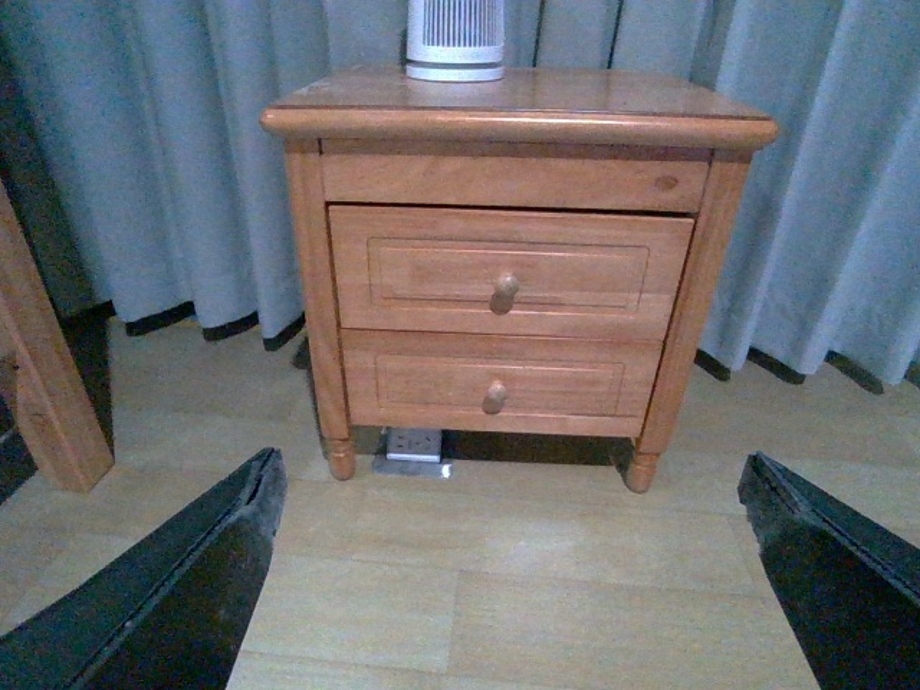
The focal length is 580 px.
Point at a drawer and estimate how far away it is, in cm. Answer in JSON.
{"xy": [417, 269], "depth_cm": 57.5}
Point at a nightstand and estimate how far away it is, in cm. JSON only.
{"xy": [512, 240], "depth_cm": 55.6}
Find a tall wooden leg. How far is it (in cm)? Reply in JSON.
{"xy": [339, 449], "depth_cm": 73.4}
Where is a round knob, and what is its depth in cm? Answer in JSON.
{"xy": [496, 396], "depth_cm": 64.2}
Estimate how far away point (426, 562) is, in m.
0.690
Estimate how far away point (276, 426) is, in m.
0.903
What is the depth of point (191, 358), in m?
1.078
